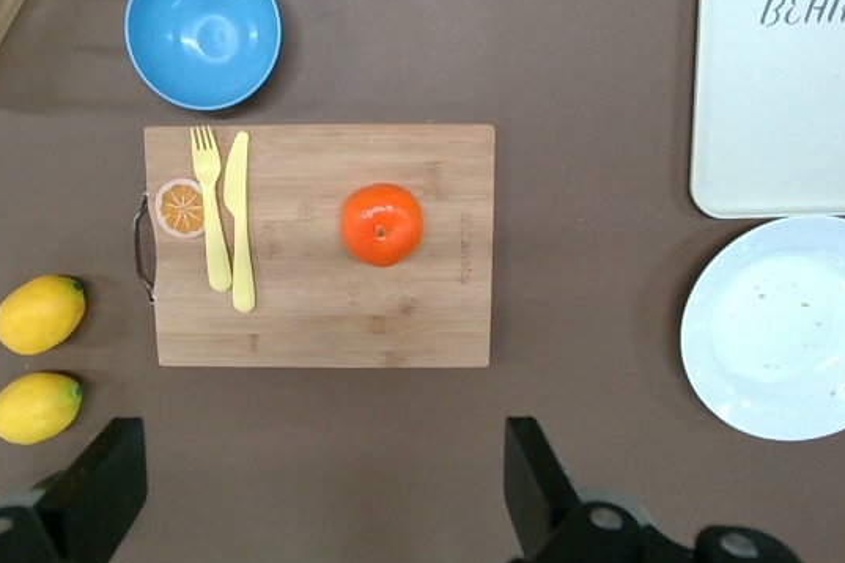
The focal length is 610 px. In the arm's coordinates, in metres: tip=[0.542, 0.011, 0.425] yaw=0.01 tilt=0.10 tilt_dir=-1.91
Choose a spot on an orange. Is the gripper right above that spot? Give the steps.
Orange: pixel (383, 216)
Spot straight below the gripper: (367, 195)
Gap right in the image ≈ 0.014 m
Gap up in the image ≈ -0.016 m
Image right, in the arm's axes = (cos(yaw), sin(yaw)) = (cos(0.01), sin(0.01)) = (1.000, 0.010)
Image up, in the arm's axes = (-sin(yaw), cos(yaw)) = (-0.010, 1.000)
Move = gap right * image right + gap up * image up = 0.014 * (1.000, 0.010) + (-0.016) * (-0.010, 1.000) = (0.014, -0.016) m
Goal = tip + move = (0.542, 0.011) + (0.014, -0.016) = (0.556, -0.005) m
Length of the move = sqrt(0.014^2 + (-0.016)^2) = 0.021 m
Lined up (within 0.02 m)? 0.021 >= 0.02, so no
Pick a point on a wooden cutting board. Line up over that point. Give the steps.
Wooden cutting board: pixel (331, 310)
Spot straight below the gripper: (367, 195)
Gap right in the image ≈ -0.038 m
Gap up in the image ≈ -0.121 m
Image right, in the arm's axes = (cos(yaw), sin(yaw)) = (cos(0.01), sin(0.01)) = (1.000, 0.010)
Image up, in the arm's axes = (-sin(yaw), cos(yaw)) = (-0.010, 1.000)
Move = gap right * image right + gap up * image up = -0.038 * (1.000, 0.010) + (-0.121) * (-0.010, 1.000) = (-0.037, -0.121) m
Goal = tip + move = (0.542, 0.011) + (-0.037, -0.121) = (0.505, -0.110) m
Length of the move = sqrt((-0.037)^2 + (-0.121)^2) = 0.127 m
Already lined up (within 0.02 m)? 0.127 >= 0.02, so no
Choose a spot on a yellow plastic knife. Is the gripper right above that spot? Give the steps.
Yellow plastic knife: pixel (236, 173)
Spot straight below the gripper: (367, 195)
Gap right in the image ≈ -0.124 m
Gap up in the image ≈ 0.015 m
Image right, in the arm's axes = (cos(yaw), sin(yaw)) = (cos(0.01), sin(0.01)) = (1.000, 0.010)
Image up, in the arm's axes = (-sin(yaw), cos(yaw)) = (-0.010, 1.000)
Move = gap right * image right + gap up * image up = -0.124 * (1.000, 0.010) + 0.015 * (-0.010, 1.000) = (-0.124, 0.014) m
Goal = tip + move = (0.542, 0.011) + (-0.124, 0.014) = (0.418, 0.025) m
Length of the move = sqrt((-0.124)^2 + 0.014^2) = 0.125 m
Lined up (within 0.02 m)? 0.125 >= 0.02, so no
